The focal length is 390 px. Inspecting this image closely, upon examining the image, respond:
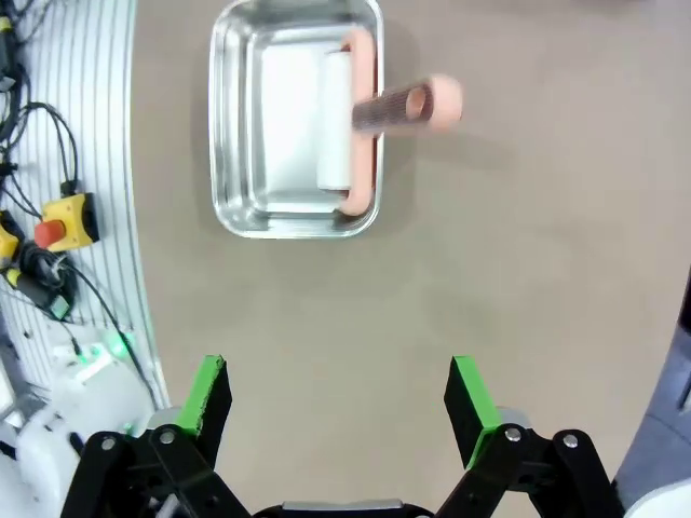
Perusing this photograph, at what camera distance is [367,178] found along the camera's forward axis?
0.273 meters

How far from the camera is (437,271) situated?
13.49 inches

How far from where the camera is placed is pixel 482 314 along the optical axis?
350 millimetres

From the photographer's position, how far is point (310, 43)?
296 millimetres

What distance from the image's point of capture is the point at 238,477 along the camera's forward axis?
448 millimetres

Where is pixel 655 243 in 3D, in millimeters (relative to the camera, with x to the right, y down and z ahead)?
(312, -23, 309)

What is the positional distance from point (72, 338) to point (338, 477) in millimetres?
481

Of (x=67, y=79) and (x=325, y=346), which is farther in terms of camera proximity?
(x=67, y=79)

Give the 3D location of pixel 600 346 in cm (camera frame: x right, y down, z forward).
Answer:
(26.7, 8.5, 34.7)

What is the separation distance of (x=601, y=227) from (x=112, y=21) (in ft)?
2.251

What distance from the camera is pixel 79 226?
47.9 centimetres

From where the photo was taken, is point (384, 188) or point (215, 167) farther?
point (384, 188)

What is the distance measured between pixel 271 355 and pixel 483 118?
299 millimetres

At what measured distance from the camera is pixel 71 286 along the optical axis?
553 millimetres

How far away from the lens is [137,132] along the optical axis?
1.090ft

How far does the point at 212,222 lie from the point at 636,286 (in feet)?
1.399

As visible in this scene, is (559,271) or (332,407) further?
(332,407)
